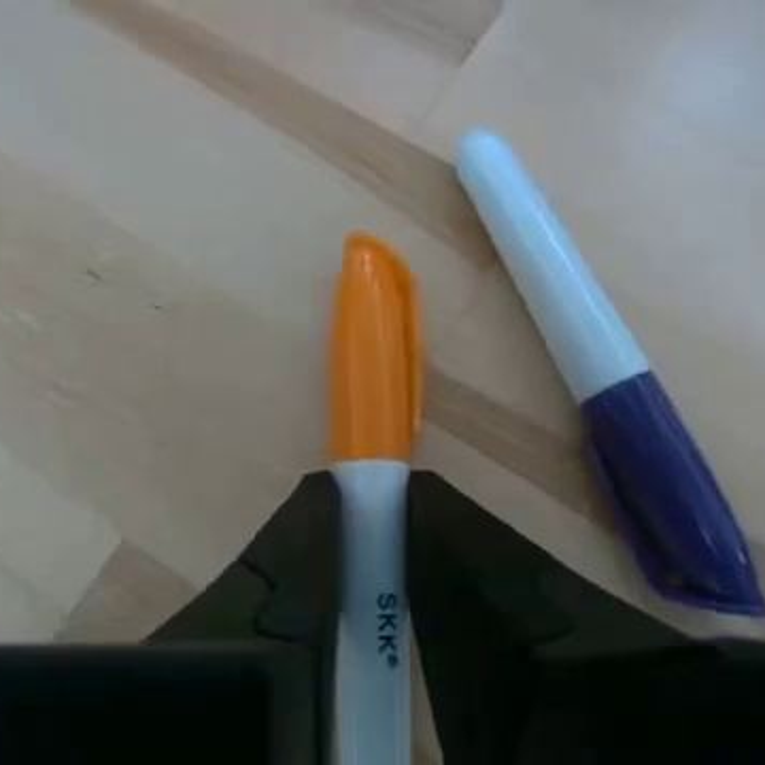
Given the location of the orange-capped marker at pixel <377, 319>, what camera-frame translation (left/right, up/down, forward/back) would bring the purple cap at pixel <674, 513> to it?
left by 4.0 cm; up by 2.7 cm; forward by 0.8 cm
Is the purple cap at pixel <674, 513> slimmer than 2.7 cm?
yep
